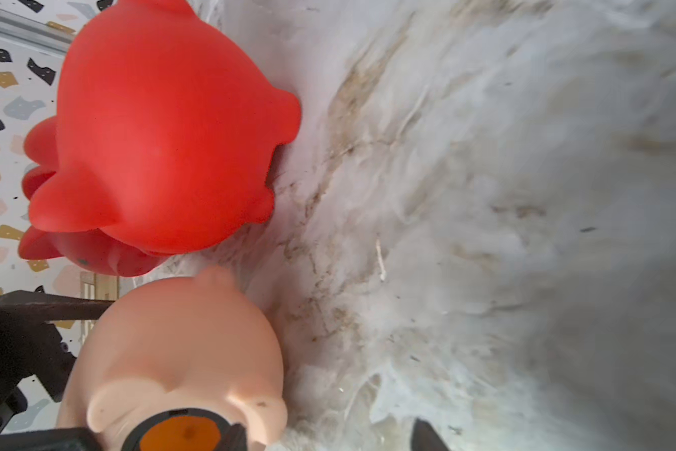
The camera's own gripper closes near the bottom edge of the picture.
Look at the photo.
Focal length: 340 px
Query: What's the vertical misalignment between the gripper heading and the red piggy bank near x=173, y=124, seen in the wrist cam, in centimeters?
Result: 6.7 up
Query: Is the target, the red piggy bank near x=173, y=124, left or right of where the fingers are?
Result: left
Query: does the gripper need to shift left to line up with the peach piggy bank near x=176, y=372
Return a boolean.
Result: True
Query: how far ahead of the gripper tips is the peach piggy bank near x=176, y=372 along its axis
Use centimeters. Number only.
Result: 3.4
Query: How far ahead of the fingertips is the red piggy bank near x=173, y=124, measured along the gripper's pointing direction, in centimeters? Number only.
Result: 8.3
